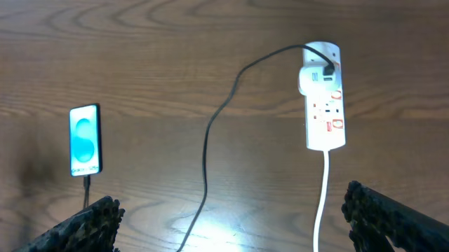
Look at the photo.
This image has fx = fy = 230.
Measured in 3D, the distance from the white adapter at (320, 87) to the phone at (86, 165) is 509 millimetres.
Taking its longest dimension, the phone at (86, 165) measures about 157 millimetres.
